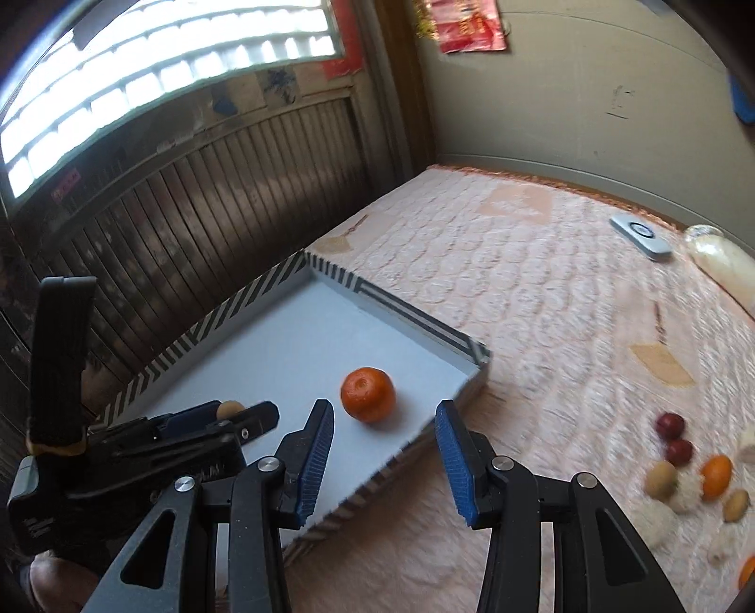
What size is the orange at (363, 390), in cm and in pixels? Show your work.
Actual size ≈ 3.6 cm
Edges: (348, 374), (389, 416)
Apparent size = √((389 - 348)² + (416 - 374)²) = 59 px
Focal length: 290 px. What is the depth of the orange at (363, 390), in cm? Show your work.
Depth = focal length × actual size / apparent size = 290 × 3.6 / 59 = 17.7 cm
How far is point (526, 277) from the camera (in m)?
0.251
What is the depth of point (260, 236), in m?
0.437
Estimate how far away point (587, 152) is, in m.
0.423
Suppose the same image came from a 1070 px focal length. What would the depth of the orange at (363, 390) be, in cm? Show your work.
Depth = focal length × actual size / apparent size = 1070 × 3.6 / 59 = 65.3 cm
